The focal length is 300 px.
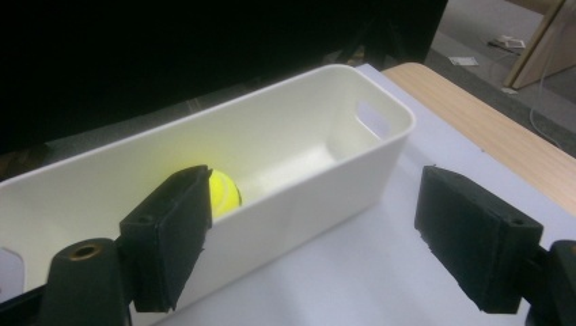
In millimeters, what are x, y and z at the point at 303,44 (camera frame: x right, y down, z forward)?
(73, -523, 1286)

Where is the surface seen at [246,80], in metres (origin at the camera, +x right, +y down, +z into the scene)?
(-0.178, -0.367, 1.303)

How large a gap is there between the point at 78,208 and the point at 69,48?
0.911 metres

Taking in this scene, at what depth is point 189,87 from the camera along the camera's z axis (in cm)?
117.3

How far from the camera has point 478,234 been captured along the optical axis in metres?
0.073

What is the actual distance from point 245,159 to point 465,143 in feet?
0.784

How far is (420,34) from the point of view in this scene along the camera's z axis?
1.237 meters

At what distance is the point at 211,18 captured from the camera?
3.284ft

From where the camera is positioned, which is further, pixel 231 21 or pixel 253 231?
pixel 231 21

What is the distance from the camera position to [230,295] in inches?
8.84

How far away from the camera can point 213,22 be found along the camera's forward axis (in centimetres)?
101.7

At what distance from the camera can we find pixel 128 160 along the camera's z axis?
211 mm

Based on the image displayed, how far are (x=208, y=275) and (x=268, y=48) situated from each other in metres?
1.165

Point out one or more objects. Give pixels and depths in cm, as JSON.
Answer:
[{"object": "yellow ball", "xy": [224, 192], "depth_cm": 21.2}]

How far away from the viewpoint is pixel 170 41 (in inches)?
39.30

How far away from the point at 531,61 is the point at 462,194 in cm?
171.7

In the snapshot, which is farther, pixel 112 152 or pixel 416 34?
pixel 416 34

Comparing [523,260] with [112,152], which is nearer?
[523,260]
